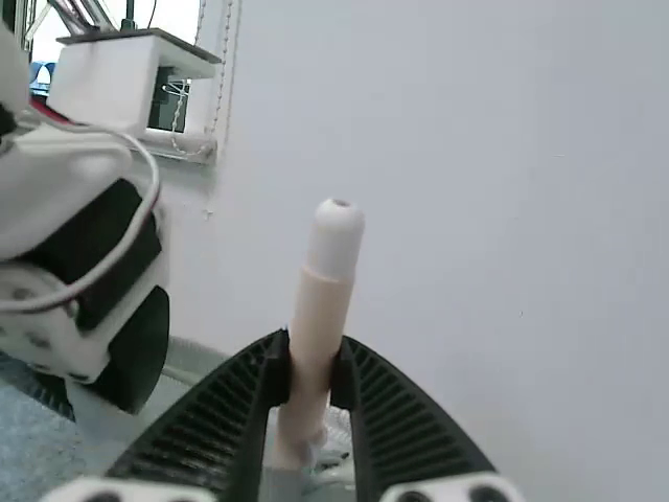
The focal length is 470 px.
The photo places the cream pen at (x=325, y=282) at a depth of 0.117 metres.
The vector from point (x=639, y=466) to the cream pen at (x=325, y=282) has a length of 0.338 metres.
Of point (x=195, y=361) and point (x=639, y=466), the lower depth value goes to point (x=639, y=466).
